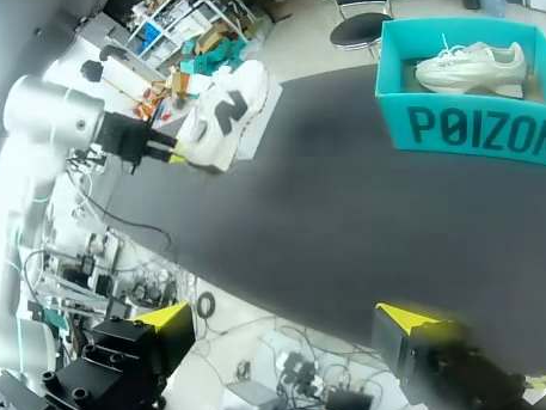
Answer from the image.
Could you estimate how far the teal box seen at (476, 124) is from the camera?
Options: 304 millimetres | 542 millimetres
304 millimetres
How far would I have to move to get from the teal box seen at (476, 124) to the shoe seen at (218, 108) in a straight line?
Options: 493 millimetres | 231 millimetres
493 millimetres
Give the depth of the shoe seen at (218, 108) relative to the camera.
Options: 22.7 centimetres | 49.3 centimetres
49.3 centimetres
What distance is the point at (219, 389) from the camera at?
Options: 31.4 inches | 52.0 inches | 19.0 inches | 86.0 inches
52.0 inches
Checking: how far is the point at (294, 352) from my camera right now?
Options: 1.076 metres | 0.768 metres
1.076 metres
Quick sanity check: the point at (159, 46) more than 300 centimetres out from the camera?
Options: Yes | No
Yes
